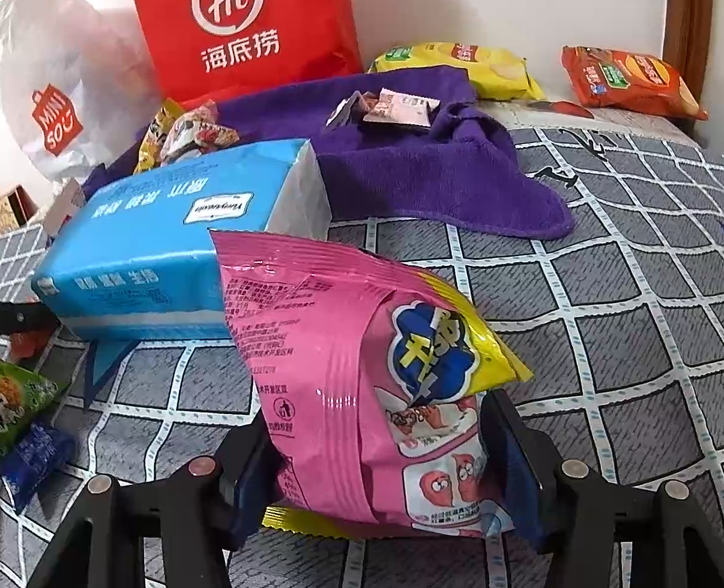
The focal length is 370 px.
What's the difference between how far the spot at [156, 326] is and how far the point seen at [358, 373] is from the camera? Answer in millimetres. No need to be exact. Don't use digits.
seventy-six millimetres
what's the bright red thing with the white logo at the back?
a shopping bag
What is the depth value of the blue tissue pack seen at [172, 235]? Answer in millimetres. No need to be exact. Don't use digits.
one hundred twenty-eight millimetres
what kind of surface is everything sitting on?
a dark grey fabric with a white grid pattern.
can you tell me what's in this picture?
a gripper is holding a snack bag over a checked cloth, with other packets, a purple towel and shopping bags behind it.
